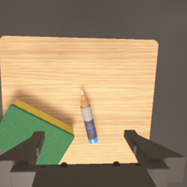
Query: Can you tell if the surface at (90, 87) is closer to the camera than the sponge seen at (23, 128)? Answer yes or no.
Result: No.
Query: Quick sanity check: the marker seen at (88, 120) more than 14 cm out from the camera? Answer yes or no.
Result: Yes.
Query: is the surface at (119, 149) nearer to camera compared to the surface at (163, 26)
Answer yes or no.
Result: No.
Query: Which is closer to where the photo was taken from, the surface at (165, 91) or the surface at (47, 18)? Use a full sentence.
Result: Between the surface at (165, 91) and the surface at (47, 18), the one closer to the camera is the surface at (47, 18).
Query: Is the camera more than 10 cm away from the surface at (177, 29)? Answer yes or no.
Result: Yes.
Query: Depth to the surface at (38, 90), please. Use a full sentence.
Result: The scene depth at the surface at (38, 90) is 23.6 cm.
